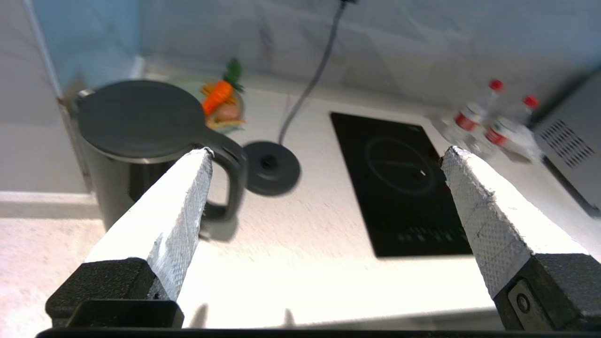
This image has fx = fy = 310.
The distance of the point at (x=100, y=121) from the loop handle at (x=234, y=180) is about 14.7 centimeters.
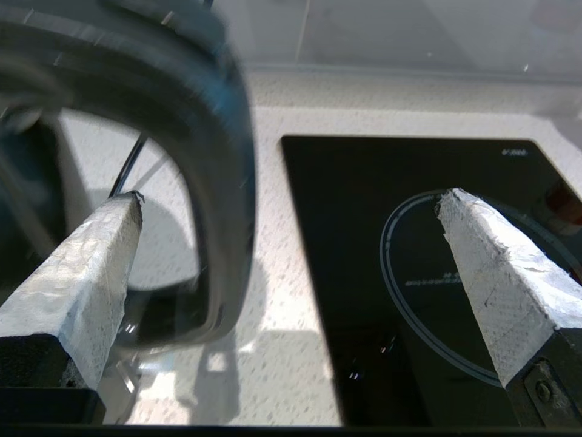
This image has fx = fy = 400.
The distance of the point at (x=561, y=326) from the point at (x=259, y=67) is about 40.3 centimeters.
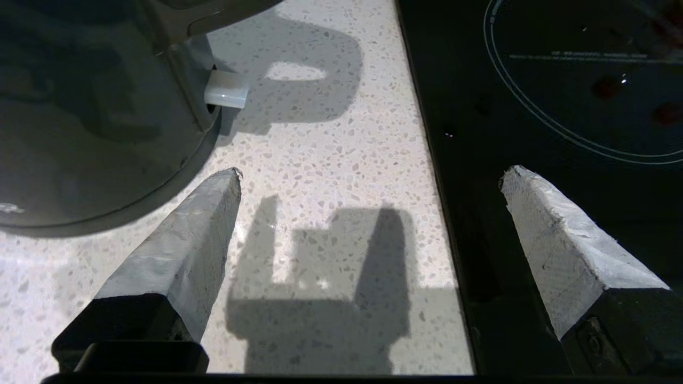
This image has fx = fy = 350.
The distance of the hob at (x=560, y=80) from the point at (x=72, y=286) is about 33.0 centimeters.
